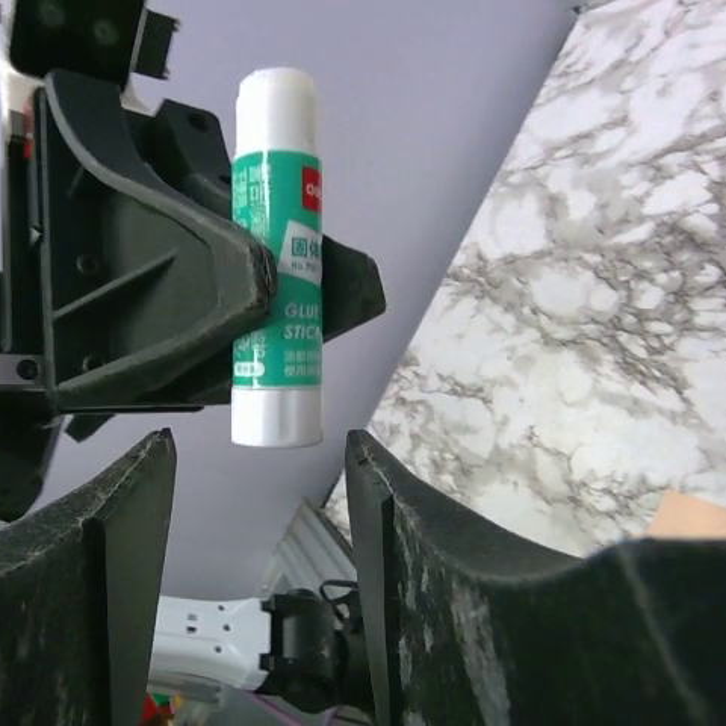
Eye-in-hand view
depth reading for the white glue cap at (279, 97) - 0.12 m
range to the glue stick at (274, 177) - 0.12 m
